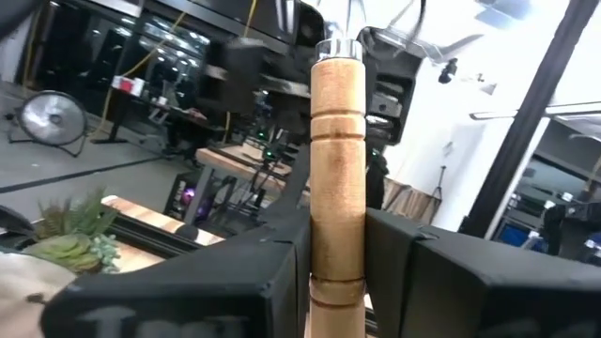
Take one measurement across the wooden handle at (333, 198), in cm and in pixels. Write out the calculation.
Real span ≈ 1.7 cm
Opposite edges: (311, 198), (364, 198)
Span in the image = 364 − 311 = 53 px
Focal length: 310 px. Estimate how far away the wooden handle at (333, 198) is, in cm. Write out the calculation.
Distance from the camera = focal length × real span / span in the image = 310 × 1.7 / 53 = 9.9 cm
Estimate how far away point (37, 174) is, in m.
2.382
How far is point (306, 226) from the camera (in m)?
0.084
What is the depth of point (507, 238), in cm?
379.7
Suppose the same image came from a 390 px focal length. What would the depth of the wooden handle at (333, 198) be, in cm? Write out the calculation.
Distance from the camera = focal length × real span / span in the image = 390 × 1.7 / 53 = 12.5 cm
